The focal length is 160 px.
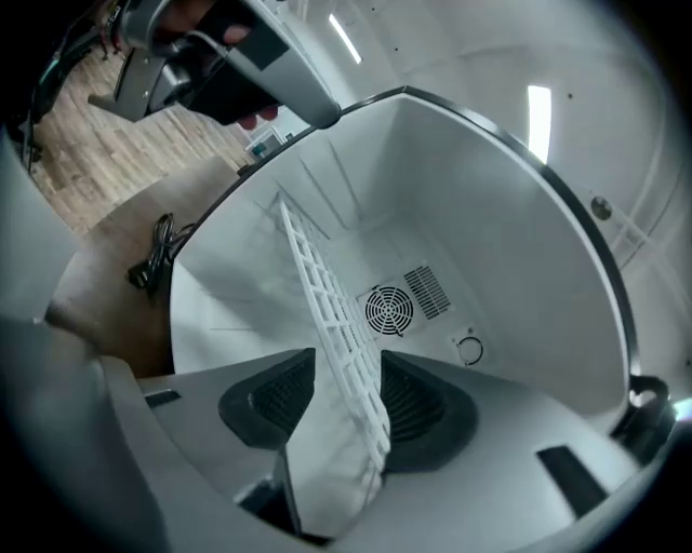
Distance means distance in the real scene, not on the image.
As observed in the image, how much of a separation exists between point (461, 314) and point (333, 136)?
0.32 m

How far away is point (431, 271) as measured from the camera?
10.61 inches

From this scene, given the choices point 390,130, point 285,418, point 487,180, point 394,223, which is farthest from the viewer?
point 394,223

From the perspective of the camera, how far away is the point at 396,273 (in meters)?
0.29

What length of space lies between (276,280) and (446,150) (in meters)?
0.34

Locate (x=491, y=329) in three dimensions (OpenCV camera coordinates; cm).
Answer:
(22.4, 8.9, 19.9)

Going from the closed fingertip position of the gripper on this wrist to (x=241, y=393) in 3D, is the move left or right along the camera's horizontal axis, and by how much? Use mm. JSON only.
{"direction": "left", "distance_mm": 32}

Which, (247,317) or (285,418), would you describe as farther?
(247,317)

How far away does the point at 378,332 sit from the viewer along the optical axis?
0.867ft

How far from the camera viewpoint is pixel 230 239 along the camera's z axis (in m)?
0.20

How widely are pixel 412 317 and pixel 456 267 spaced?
0.11 meters

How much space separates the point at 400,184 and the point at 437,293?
0.646ft

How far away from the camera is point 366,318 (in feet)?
0.91

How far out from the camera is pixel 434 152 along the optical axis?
147 millimetres

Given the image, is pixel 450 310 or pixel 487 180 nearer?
pixel 487 180

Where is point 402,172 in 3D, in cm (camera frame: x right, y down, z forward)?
(8.6, -15.8, 22.4)

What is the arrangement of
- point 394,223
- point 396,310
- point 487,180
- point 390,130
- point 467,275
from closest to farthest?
point 487,180
point 390,130
point 467,275
point 396,310
point 394,223

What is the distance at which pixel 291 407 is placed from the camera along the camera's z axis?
0.241ft

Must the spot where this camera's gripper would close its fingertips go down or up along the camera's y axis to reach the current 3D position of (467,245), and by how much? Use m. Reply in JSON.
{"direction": "up", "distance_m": 0.090}

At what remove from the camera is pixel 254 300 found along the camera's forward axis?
1.056 feet

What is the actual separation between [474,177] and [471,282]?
0.16 metres

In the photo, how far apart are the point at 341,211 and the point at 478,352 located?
326 mm

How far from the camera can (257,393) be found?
0.05 metres

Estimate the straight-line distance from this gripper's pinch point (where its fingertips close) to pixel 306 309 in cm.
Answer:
22.4

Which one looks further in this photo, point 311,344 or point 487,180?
point 311,344

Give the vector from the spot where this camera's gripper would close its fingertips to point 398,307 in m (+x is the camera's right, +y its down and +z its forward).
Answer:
(0.093, 0.005, 0.162)

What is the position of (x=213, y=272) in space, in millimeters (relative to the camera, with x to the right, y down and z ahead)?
(-220, -1, 223)
